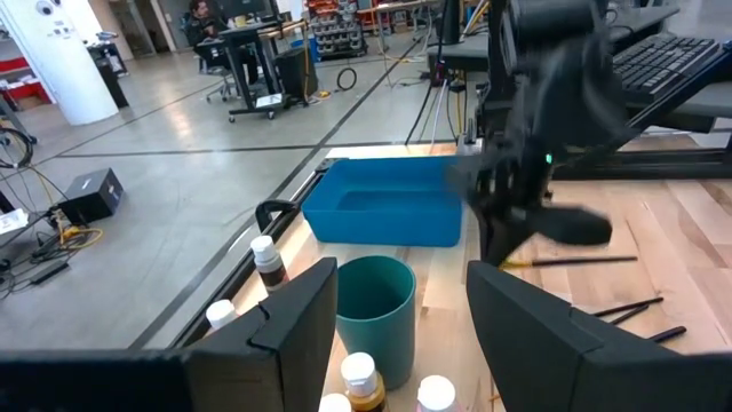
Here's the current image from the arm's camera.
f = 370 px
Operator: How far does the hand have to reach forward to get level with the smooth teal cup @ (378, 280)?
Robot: Estimated 9.2in.
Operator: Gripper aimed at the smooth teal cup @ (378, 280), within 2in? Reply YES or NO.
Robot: NO
